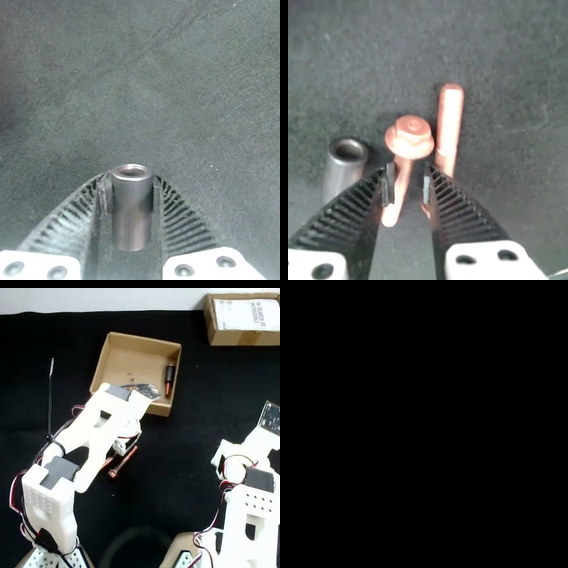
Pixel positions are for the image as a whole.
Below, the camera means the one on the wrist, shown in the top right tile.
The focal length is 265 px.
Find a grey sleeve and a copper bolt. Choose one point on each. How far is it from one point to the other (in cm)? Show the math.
Grey sleeve: at (344, 167), depth ~ 12.2 cm
Copper bolt: at (409, 138), depth ~ 11.6 cm
Difference across the image ~ 3.2 cm
Depth difference = 12.2 - 11.6 = 0.6 cm
Straight-line distance = sqrt(difference across the image**2 + depth difference**2) = sqrt(3.2**2 + 0.6**2) = 3.3 cm
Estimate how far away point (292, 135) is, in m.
0.124
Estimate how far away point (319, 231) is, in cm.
8.4
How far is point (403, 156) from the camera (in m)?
0.121
